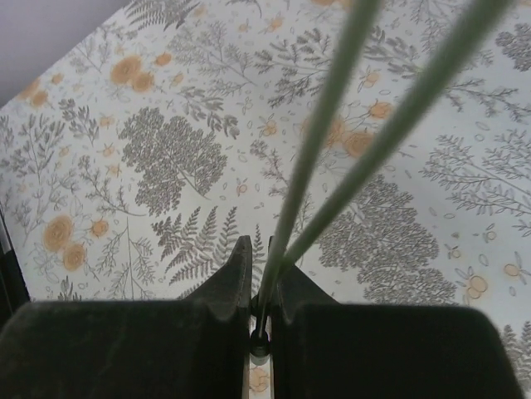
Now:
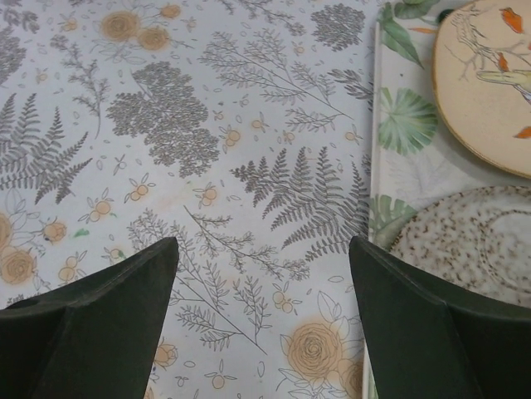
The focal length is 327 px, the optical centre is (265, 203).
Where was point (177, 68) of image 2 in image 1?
[393, 183]
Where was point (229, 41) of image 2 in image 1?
[460, 147]
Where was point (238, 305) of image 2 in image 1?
out of view
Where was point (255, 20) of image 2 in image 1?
[496, 118]
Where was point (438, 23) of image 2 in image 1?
out of view
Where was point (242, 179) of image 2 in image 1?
hidden
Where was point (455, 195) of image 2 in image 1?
out of view
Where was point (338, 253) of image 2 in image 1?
out of view
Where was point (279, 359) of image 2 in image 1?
out of view
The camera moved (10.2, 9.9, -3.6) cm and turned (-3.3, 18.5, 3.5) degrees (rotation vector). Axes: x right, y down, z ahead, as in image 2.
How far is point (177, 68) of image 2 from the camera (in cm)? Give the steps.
Same point in image 1: (393, 183)
Lens distortion: small
Corrected for the turn = (393, 183) rotated by (3.3, -18.5, -3.5) degrees = (280, 162)
Disparity in x = 280 - 177 = 103 px
Pixels from centre = 280 - 265 = 15 px
Depth = (focal length × move right - pixels from centre × move ahead) / disparity = (327 × 10.2 - 15 × (-3.6)) / 103 = (3335.4 - (-54)) / 103 = 3389.4 / 103 = 32.9 cm
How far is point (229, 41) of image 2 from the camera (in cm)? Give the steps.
Same point in image 1: (460, 147)
Lens distortion: small
Corrected for the turn = (460, 147) rotated by (3.3, -18.5, -3.5) degrees = (334, 128)
Disparity in x = 334 - 229 = 105 px
Pixels from centre = 334 - 265 = 69 px
Depth = (focal length × move right - pixels from centre × move ahead) / disparity = (327 × 10.2 - 69 × (-3.6)) / 105 = (3335.4 - (-248.4)) / 105 = 3583.8 / 105 = 34.1 cm
